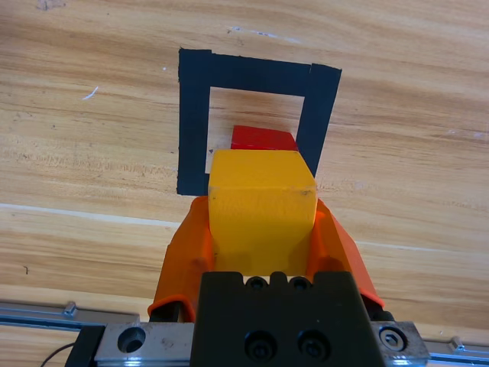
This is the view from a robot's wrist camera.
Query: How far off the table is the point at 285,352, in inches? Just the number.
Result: 6.4
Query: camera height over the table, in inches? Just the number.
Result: 8.0
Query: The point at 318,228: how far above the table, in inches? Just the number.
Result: 4.1
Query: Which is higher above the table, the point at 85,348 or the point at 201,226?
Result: point at 85,348
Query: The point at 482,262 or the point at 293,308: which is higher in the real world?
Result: point at 293,308
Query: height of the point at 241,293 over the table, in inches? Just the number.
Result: 5.8
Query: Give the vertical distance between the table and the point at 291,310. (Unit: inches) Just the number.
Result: 6.0
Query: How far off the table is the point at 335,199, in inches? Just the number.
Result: 0.0
